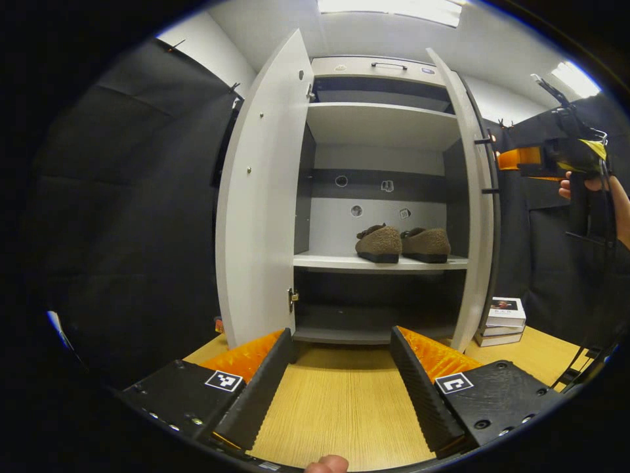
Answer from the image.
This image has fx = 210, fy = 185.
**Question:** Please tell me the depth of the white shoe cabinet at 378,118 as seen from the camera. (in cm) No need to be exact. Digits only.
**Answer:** 47

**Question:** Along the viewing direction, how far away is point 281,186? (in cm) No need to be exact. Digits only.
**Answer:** 37

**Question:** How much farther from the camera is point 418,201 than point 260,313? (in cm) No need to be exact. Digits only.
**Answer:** 36

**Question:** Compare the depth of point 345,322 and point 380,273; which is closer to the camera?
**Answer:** point 345,322

